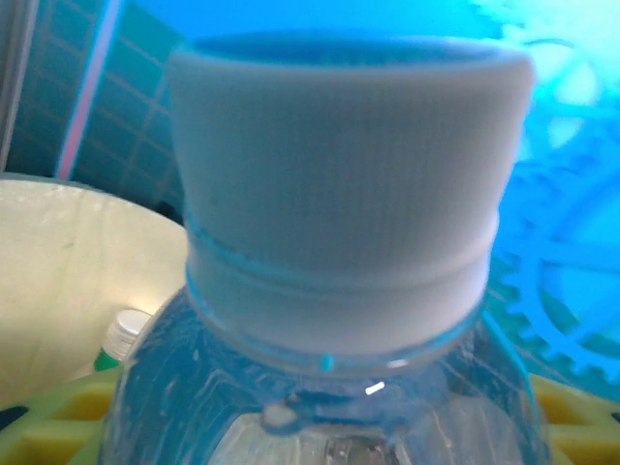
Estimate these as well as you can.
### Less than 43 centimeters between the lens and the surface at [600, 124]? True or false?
true

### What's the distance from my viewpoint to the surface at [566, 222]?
about 33.2 centimeters

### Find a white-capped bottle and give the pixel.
[121, 335]

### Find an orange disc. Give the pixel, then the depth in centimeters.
not in this picture

